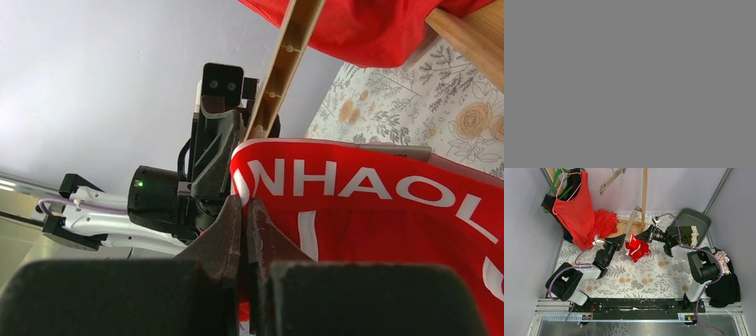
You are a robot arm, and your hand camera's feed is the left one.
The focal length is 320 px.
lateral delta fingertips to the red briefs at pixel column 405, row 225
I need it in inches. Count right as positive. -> 3.2
